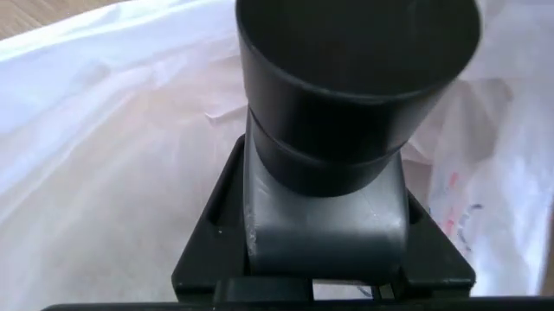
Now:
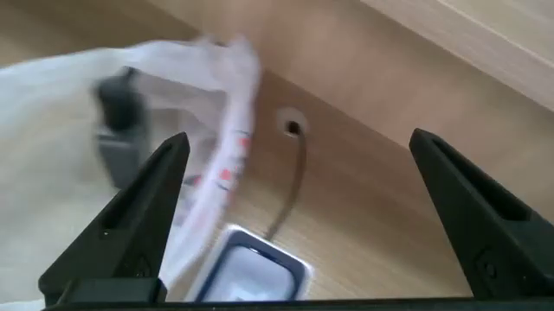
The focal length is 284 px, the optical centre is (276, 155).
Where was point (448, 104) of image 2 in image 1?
out of view
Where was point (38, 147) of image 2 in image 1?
[174, 186]
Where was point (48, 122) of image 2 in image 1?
[190, 141]
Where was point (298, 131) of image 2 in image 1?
out of view
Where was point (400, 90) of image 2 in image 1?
out of view
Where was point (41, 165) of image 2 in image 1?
[175, 219]
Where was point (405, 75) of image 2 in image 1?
out of view
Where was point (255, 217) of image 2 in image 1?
out of view
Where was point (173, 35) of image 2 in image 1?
out of view
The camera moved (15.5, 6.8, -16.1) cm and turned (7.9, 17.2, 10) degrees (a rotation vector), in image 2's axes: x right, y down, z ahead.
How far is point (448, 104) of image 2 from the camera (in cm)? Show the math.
Same point in image 1: out of view, so can't triangulate
Depth by eye ≈ 45.8 cm
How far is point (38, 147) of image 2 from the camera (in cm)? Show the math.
Same point in image 1: (174, 186)
Lens distortion: small
Corrected for the turn = (174, 186) rotated by (-7.9, -17.2, -10) degrees = (70, 266)
Parallax in y = 266 - 147 = 119 px
Pixels from centre = 266 - 155 = 111 px
Depth = (focal length × move down - pixels from centre × move ahead) / parallax = (284 × 6.8 - 111 × (-16.1)) / 119 = (1931.2 - (-1787.1)) / 119 = 3718.3 / 119 = 31.2 cm
